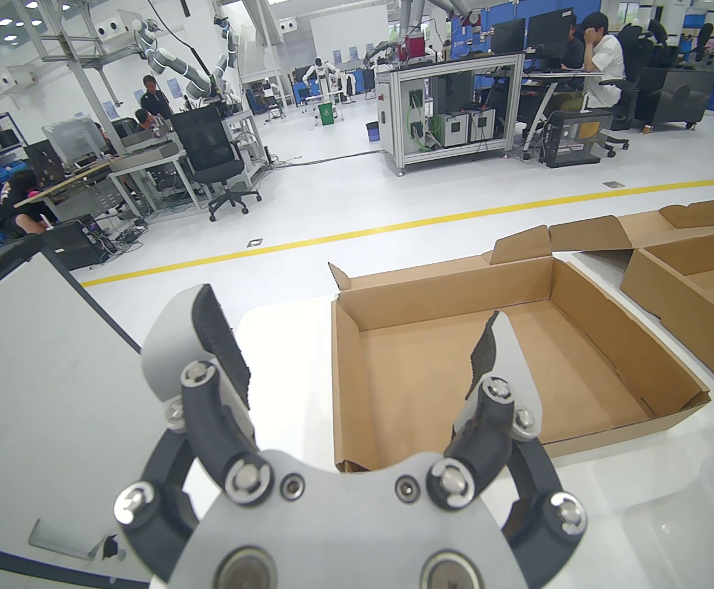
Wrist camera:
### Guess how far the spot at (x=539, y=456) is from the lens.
Roughly 0.075 metres.

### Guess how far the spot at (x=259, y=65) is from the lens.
Roughly 5.133 metres.

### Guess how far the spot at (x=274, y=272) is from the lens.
Roughly 1.955 metres.

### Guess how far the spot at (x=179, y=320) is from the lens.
Roughly 0.090 metres.

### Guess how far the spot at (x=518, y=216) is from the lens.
Roughly 1.999 metres.

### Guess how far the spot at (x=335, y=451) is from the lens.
Roughly 0.222 metres.

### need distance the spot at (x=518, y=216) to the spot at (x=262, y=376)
Roughly 2.203 metres.

